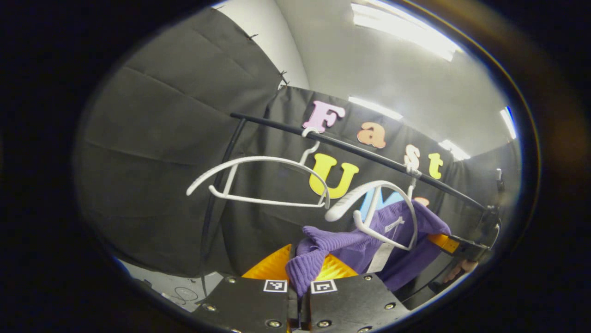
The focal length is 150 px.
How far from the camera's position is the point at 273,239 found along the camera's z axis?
0.88 metres

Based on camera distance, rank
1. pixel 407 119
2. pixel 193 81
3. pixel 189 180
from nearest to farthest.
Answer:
pixel 193 81
pixel 189 180
pixel 407 119

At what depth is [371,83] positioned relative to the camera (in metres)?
2.09

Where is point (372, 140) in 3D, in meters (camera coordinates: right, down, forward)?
(0.622, -0.262, 1.067)

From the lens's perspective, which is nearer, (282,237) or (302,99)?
(282,237)

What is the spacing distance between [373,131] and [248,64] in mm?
1178

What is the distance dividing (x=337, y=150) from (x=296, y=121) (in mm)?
427

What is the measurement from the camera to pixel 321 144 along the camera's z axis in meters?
1.09

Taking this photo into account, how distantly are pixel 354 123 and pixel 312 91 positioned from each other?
556 millimetres

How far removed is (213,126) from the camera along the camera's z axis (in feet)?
2.51

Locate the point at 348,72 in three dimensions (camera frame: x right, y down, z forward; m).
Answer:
(0.984, -2.075, 2.101)

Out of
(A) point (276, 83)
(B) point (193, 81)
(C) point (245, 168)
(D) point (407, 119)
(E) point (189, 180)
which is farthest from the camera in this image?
(D) point (407, 119)

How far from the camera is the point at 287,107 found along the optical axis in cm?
118.4

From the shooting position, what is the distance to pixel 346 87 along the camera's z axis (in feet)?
8.57

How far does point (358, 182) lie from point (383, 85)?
245.0cm

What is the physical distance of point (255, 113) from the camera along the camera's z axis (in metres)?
1.07

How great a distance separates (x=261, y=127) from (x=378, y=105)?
2935mm

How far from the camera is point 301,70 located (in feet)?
7.43

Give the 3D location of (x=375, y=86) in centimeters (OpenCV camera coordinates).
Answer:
(154.4, -182.6, 213.9)

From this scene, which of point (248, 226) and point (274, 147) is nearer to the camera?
point (248, 226)

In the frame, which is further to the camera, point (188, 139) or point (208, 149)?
point (208, 149)

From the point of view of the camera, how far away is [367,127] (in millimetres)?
1103

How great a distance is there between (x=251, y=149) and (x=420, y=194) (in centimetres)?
142.5
